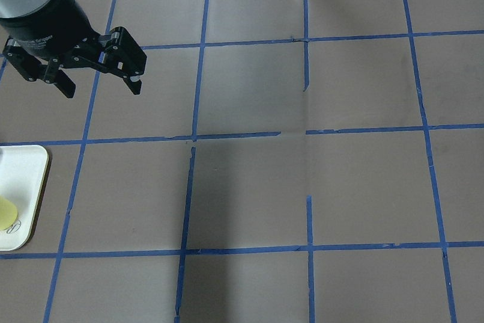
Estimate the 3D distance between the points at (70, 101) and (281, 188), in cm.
52.7
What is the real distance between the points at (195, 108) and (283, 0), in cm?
35.1
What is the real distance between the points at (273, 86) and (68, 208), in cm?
48.8
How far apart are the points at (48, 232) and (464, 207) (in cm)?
81.3
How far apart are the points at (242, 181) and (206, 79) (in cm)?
26.3
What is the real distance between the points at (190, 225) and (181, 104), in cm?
27.5
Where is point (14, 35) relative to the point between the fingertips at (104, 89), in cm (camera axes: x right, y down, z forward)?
-2.2, -3.6, -14.6
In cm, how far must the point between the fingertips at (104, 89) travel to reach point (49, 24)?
15.7
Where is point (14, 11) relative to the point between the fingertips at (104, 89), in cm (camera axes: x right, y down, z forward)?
-0.3, -5.2, -17.4
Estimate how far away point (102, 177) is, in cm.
86.8
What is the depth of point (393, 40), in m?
0.966
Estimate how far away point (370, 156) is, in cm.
85.6
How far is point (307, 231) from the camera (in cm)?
79.8
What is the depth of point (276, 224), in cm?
80.5
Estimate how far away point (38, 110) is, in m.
0.946
